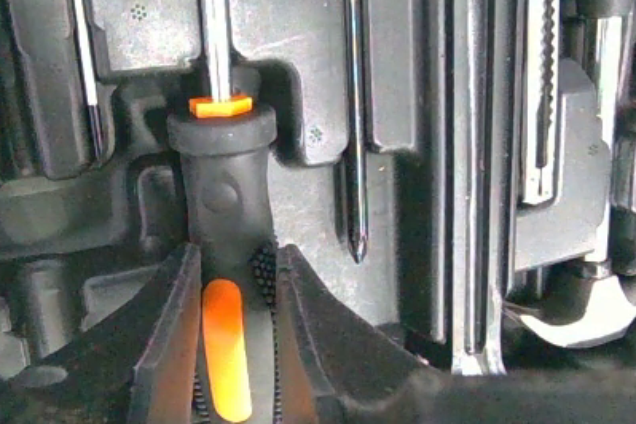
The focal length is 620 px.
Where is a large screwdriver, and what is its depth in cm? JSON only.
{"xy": [227, 133], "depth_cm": 12.9}
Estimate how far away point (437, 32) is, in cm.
15.0
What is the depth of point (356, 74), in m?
0.145
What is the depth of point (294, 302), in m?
0.105
